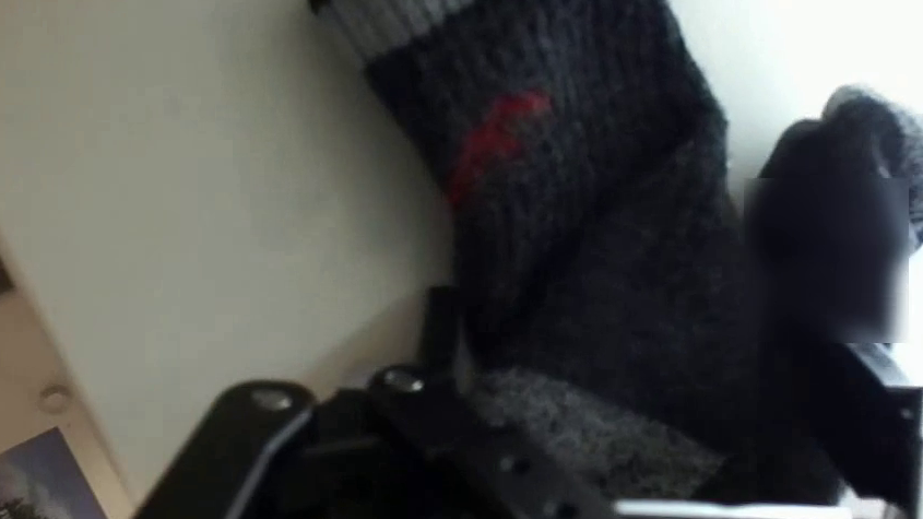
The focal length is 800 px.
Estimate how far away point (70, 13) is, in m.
0.12
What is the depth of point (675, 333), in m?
0.15
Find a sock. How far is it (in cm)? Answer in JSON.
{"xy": [581, 83], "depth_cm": 14.9}
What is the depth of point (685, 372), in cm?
15.4
